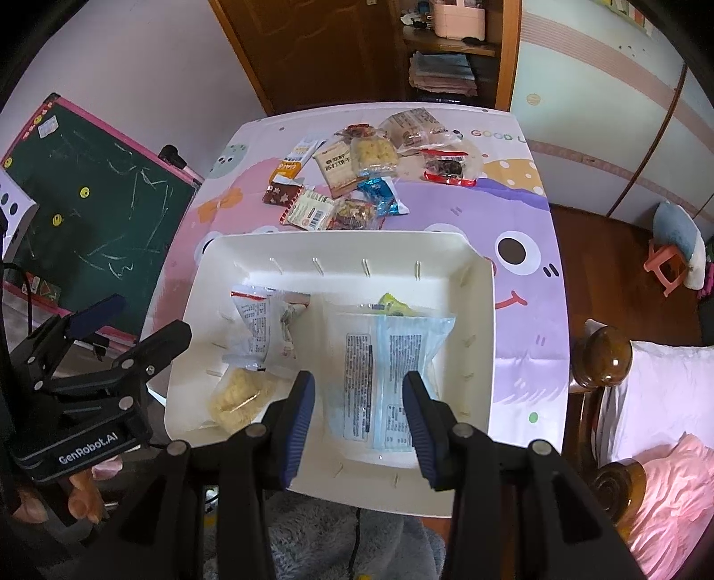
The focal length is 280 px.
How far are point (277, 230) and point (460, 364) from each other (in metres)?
0.31

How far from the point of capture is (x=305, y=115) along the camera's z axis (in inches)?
19.60

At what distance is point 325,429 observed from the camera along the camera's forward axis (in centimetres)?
27.7

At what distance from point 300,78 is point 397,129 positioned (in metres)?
1.31

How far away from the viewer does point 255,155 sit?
0.47 m

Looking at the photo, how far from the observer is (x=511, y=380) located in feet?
0.84

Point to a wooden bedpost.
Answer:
[602,357]

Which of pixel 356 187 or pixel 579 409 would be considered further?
pixel 579 409

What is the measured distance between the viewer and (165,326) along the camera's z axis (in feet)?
0.40

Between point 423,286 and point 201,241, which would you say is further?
point 201,241

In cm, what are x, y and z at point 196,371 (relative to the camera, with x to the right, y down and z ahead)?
(-19.1, 7.6, 27.6)

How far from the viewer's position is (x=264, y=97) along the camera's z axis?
4.059ft

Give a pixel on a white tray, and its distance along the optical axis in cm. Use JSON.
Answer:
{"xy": [338, 238], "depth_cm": 27.0}

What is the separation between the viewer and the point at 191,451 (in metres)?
0.07

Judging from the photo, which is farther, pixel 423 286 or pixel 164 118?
pixel 164 118

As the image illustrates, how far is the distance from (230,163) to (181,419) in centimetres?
51.0

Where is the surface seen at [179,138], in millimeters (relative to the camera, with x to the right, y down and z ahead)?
(-782, -745, 834)

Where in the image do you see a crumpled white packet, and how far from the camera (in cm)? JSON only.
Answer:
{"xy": [263, 325], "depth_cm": 26.3}

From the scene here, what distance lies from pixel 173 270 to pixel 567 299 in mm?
1303

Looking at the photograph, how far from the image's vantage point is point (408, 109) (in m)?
0.45
